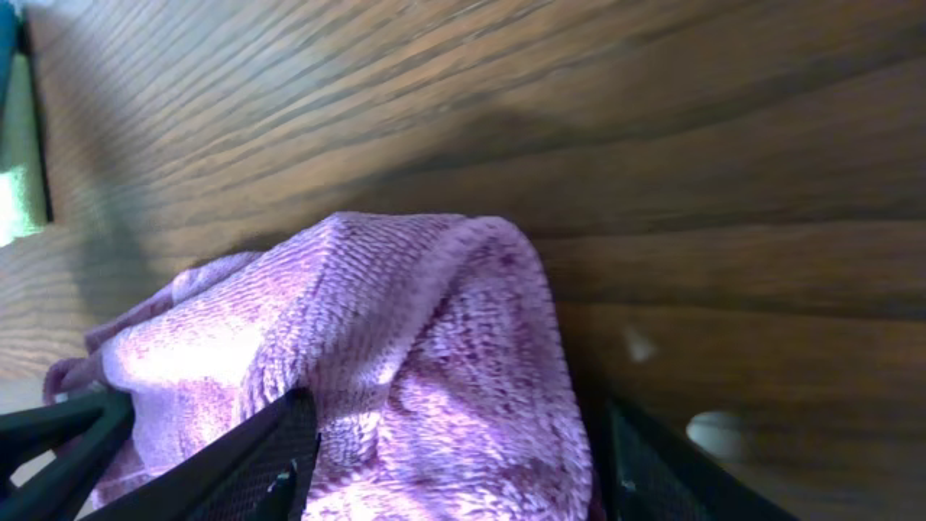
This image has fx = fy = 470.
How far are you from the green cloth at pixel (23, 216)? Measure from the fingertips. 351 millimetres.
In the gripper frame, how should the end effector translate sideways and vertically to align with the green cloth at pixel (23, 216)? 281 millimetres left; 28 millimetres down.
